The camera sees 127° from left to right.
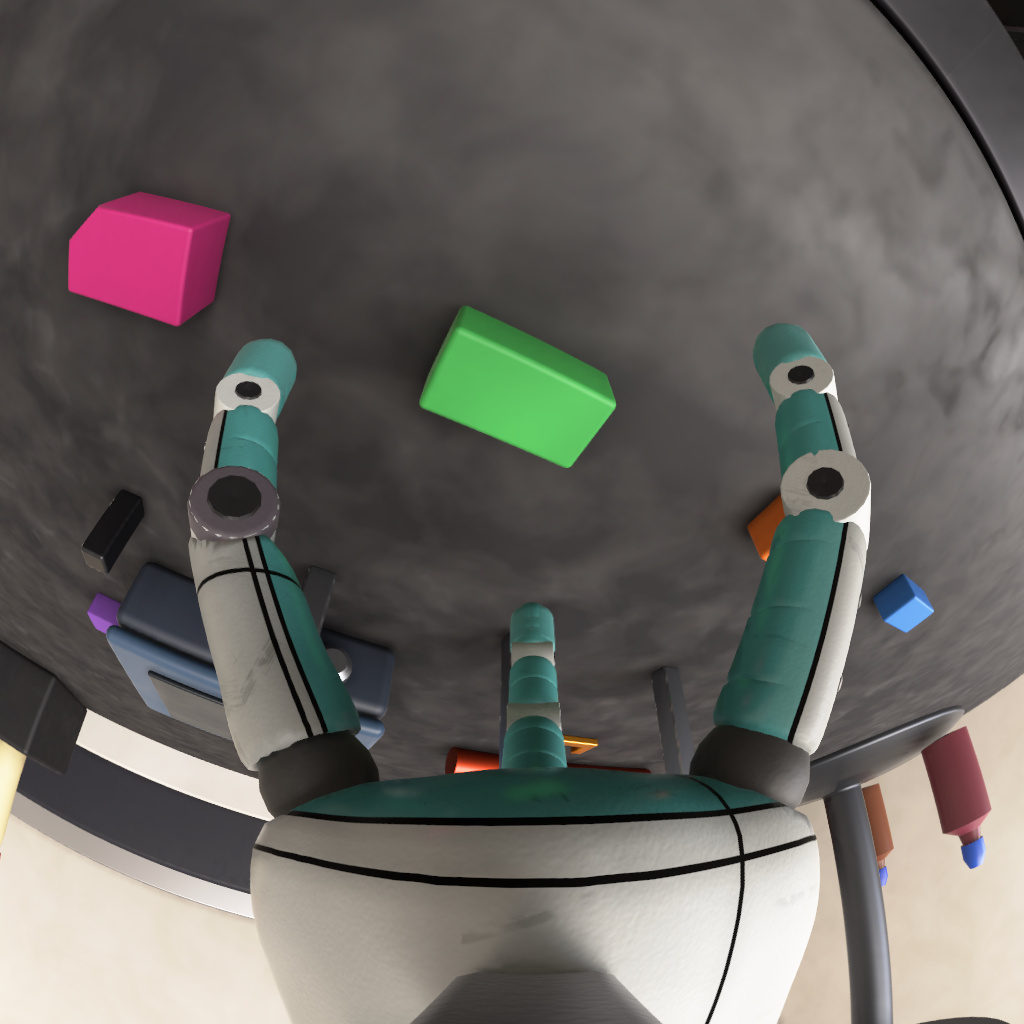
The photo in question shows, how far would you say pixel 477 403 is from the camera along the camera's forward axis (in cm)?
13.7

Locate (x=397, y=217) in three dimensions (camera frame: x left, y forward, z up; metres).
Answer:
(0.034, 0.115, 0.088)

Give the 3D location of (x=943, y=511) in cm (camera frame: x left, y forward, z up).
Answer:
(-26.5, 19.6, 0.0)

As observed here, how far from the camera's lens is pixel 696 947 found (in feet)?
0.073

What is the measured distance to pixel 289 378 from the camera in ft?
0.300

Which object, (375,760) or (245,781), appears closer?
(375,760)

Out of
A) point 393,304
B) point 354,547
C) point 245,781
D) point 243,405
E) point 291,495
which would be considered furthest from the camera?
point 245,781

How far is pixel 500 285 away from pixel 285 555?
0.572ft

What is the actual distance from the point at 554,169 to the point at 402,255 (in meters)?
0.052

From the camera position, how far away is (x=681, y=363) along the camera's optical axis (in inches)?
5.86

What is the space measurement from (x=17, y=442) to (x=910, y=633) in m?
0.699

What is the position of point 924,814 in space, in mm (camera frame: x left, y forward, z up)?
(-2116, 1315, -1552)

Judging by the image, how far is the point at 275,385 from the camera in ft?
0.272

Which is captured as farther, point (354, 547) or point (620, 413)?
point (354, 547)

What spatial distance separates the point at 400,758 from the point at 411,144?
0.558 meters

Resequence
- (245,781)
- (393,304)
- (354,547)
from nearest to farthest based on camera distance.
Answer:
(393,304)
(354,547)
(245,781)

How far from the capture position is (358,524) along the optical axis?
206 mm

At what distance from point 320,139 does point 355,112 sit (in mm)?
13

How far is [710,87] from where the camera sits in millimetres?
83

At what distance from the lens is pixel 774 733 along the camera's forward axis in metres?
0.043

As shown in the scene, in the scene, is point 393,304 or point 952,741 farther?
point 952,741

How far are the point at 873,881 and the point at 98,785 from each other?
201.1 centimetres

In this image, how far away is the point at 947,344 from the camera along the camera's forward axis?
0.418 ft
